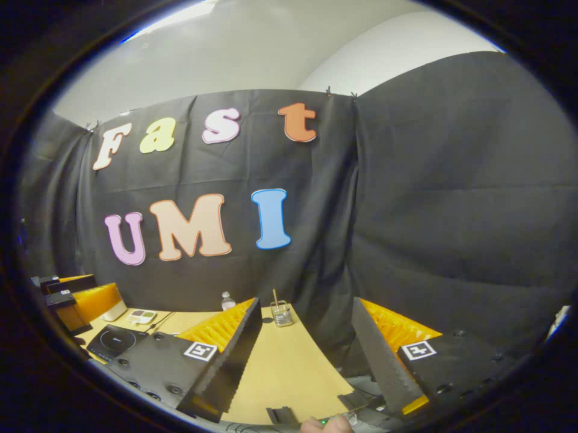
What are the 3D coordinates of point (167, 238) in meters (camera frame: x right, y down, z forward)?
(-0.580, 0.111, 0.779)

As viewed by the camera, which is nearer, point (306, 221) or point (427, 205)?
point (427, 205)

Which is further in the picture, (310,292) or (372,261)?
(310,292)

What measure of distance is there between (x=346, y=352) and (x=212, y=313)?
93.3cm

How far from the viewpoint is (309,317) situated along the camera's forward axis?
960 millimetres

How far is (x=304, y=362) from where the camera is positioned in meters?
0.44

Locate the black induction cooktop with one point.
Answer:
(112, 340)

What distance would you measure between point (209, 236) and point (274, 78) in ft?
7.76

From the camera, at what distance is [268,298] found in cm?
89.8

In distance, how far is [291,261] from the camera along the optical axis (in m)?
0.92

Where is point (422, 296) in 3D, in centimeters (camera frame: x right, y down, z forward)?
(47.9, 33.1, 52.2)

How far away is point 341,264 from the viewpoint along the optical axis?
98.9 cm

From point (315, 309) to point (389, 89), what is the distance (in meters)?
1.43

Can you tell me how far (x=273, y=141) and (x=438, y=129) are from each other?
74.5cm

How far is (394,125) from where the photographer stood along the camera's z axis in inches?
27.42

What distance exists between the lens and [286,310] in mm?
707

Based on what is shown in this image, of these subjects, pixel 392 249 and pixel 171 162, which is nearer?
pixel 392 249

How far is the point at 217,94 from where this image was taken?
0.85 meters
